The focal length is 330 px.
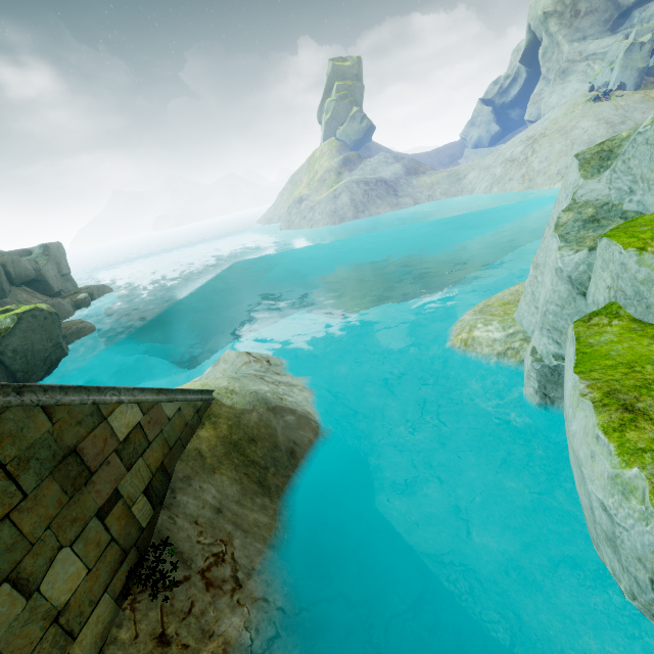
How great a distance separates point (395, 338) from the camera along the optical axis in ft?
35.1

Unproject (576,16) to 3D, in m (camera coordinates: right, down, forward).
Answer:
(28.68, -35.60, 37.53)

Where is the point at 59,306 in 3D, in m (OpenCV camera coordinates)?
(-19.04, -1.49, 23.30)

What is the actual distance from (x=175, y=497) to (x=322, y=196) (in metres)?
44.8

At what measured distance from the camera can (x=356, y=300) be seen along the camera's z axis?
105 ft

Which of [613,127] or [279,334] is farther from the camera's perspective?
[613,127]

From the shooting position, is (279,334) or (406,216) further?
(406,216)

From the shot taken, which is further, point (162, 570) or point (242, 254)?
point (242, 254)

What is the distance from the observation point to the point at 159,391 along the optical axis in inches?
200

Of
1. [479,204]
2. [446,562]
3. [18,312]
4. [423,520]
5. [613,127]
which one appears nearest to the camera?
[446,562]

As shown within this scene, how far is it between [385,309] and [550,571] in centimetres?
975

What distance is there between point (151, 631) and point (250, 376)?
482cm

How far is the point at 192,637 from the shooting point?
381cm

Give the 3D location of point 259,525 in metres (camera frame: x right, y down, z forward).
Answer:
(-1.04, 3.05, 5.02)

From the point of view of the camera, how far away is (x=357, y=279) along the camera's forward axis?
110 ft

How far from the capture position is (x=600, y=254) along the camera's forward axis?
4551mm

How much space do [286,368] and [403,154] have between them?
2673 inches

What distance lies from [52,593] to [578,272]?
25.0 feet

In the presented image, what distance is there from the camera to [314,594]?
14.6ft

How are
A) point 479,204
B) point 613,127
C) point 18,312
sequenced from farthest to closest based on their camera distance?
point 479,204
point 613,127
point 18,312

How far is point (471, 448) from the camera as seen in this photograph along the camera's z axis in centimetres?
645

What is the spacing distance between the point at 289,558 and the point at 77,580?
2676 mm

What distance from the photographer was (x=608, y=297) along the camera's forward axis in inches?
171
